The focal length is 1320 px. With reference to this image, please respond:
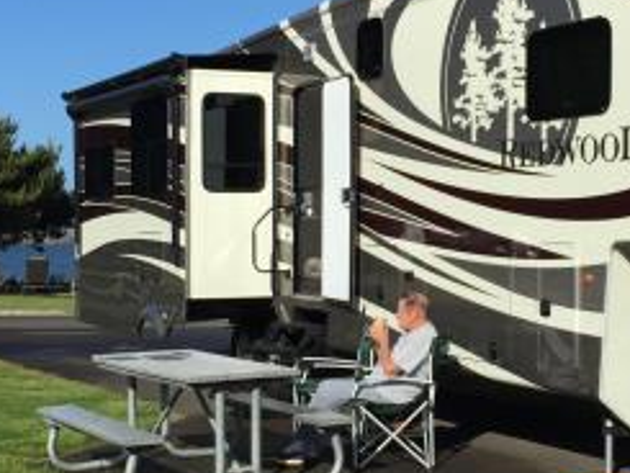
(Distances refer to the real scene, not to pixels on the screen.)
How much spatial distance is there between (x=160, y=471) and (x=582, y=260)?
9.69ft

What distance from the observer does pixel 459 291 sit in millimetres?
8754

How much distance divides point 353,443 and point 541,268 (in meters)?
1.66

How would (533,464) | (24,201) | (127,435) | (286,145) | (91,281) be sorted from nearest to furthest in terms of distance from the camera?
(127,435) < (533,464) < (286,145) < (91,281) < (24,201)

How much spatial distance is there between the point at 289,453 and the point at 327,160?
2.77 m

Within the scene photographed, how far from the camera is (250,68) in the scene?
1118 cm

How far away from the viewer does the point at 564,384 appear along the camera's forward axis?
25.0ft

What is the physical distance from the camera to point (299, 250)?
10.9 m

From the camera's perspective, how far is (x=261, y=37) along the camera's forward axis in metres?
11.6

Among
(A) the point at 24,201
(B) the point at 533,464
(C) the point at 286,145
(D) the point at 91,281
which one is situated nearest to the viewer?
(B) the point at 533,464

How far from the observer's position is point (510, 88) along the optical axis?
8.09 metres

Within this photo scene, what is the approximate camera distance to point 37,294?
37549mm

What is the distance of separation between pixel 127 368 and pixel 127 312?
4621mm

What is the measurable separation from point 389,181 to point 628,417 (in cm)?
286

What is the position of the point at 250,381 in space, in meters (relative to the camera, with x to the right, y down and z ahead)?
(-0.35, 0.81, 7.39)

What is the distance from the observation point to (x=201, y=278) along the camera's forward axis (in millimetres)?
11202

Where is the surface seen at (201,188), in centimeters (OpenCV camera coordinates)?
(-93, -39, 1101)

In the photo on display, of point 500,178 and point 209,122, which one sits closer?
point 500,178

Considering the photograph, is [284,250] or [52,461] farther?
[284,250]

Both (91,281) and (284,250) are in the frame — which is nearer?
(284,250)

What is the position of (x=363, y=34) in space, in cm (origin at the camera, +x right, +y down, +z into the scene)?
(37, -150, 979)

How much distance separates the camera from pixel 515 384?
820cm

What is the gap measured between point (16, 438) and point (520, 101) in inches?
167
